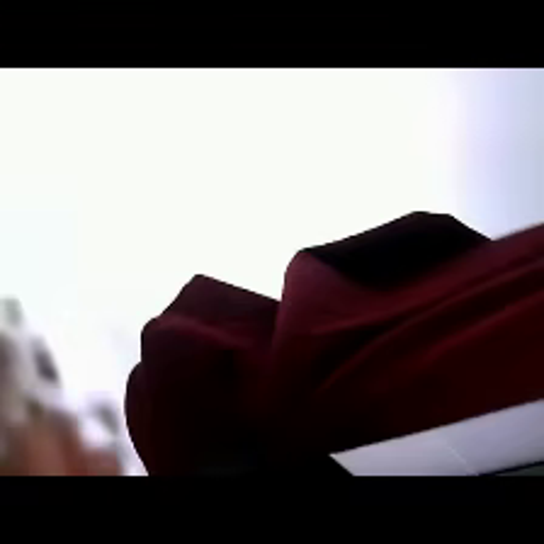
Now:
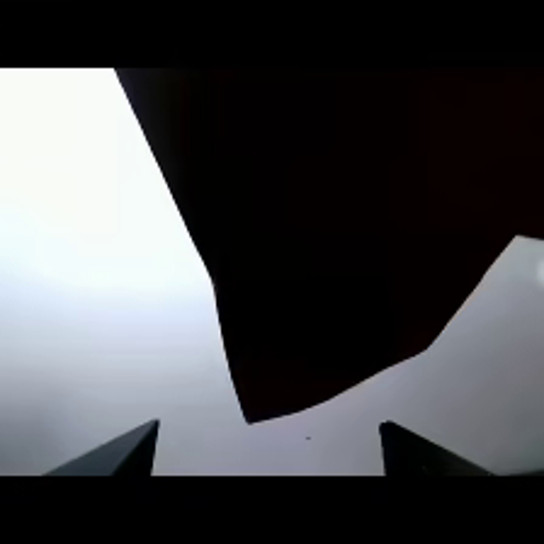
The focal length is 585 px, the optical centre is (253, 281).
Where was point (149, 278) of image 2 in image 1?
[126, 268]
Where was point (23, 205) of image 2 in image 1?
[34, 221]
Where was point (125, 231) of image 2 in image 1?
[102, 234]
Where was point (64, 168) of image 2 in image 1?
[55, 193]
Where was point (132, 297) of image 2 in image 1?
[117, 285]
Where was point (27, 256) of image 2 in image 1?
[42, 257]
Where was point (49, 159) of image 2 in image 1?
[45, 188]
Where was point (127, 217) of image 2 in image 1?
[101, 223]
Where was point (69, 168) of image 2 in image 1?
[58, 193]
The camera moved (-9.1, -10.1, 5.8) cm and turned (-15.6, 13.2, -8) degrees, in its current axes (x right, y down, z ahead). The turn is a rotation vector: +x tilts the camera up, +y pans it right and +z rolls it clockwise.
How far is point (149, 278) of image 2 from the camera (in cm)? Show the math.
In image 1: (126, 268)
Lens distortion: small
Corrected for the turn = (126, 268) rotated by (15.6, -13.2, 8) degrees = (-21, 64)
Parallax in y = 64 - 278 = -214 px
Pixels from centre = 64 - 281 = -217 px
Depth = (focal length * move down - pixels from centre * move ahead) / parallax = (585 * (-10.1) - (-217) * 5.8) / (-214) = (-5908.5 - (-1258.6)) / (-214) = -4649.9 / (-214) = 21.7 cm
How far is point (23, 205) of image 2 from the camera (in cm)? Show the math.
In image 1: (34, 221)
Lens distortion: small
Corrected for the turn = (34, 221) rotated by (15.6, -13.2, 8) degrees = (-139, -18)
Parallax in y = -18 - 205 = -223 px
Pixels from centre = -18 - 281 = -299 px
Depth = (focal length * move down - pixels from centre * move ahead) / parallax = (585 * (-10.1) - (-299) * 5.8) / (-223) = (-5908.5 - (-1734.2)) / (-223) = -4174.3 / (-223) = 18.7 cm
